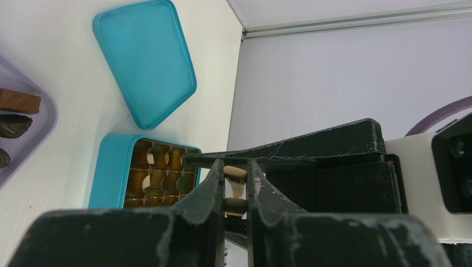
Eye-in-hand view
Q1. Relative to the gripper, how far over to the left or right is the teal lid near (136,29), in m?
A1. 0.160 m to the left.

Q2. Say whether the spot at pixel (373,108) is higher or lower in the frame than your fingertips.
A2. Higher.

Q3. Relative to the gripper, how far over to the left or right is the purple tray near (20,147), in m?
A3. 0.226 m to the left.

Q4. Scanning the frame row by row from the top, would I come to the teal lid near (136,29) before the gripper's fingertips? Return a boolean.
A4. True.

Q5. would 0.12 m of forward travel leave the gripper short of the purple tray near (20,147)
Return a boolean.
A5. False

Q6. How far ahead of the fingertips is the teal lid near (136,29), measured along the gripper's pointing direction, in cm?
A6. 29.1 cm.

